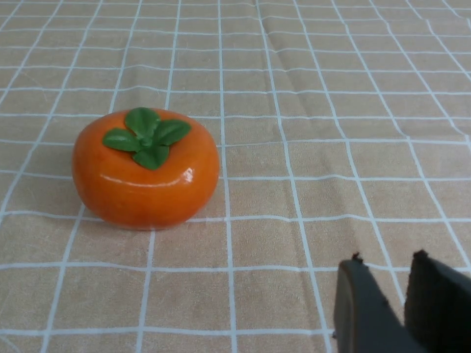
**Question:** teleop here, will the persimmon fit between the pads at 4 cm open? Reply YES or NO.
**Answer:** NO

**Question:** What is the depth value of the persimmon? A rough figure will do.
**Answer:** 25 cm

